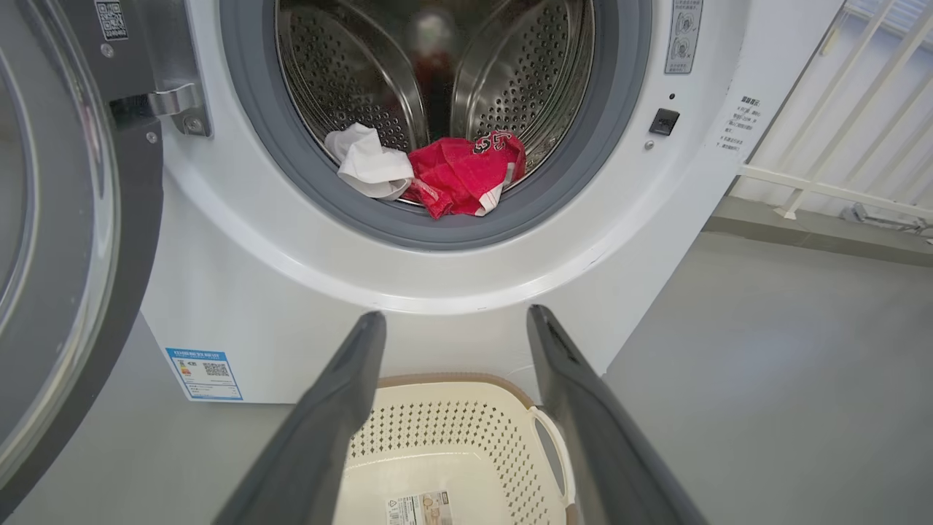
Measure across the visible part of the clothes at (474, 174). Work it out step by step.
Actual size ≈ 12.5 cm
Edges: (411, 184), (524, 168)
Size in the image = √((524 - 411)² + (184 - 168)²) = 114 px
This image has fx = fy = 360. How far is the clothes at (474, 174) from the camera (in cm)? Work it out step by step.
Depth = focal length · actual size / size in the image = 360 · 12.5 / 114 = 39.5 cm
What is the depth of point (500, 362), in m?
0.460
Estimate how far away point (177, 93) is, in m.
0.235
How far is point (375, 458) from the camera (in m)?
0.443
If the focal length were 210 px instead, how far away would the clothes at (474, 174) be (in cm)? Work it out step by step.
Depth = focal length · actual size / size in the image = 210 · 12.5 / 114 = 23.0 cm
